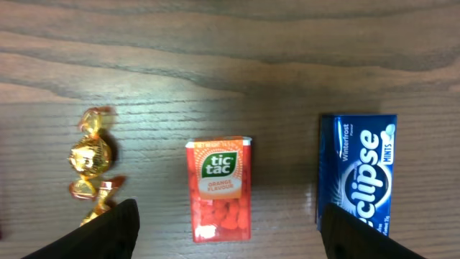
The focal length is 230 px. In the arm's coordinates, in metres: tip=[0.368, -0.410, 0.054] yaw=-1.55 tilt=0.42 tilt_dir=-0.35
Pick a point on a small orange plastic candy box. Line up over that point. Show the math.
Small orange plastic candy box: at (218, 155)
Going straight down, the gripper lands at: (218, 185)
Offset right in the image ≈ -0.001 m
Offset up in the image ≈ 0.018 m
Image right, in the arm's axes = (cos(yaw), sin(yaw)) = (cos(-1.55), sin(-1.55)) = (0.021, -1.000)
Image up, in the arm's axes = (-sin(yaw), cos(yaw)) = (1.000, 0.021)
Move = offset right × image right + offset up × image up = -0.001 × (0.021, -1.000) + 0.018 × (1.000, 0.021) = (0.018, 0.001) m
New position = tip + move = (0.368, -0.410) + (0.018, 0.001) = (0.386, -0.409) m
Length of the move = √(0.018² + 0.001²) = 0.018 m
Lined up to begin with (within 0.02 m)? 0.018 < 0.02, so yes
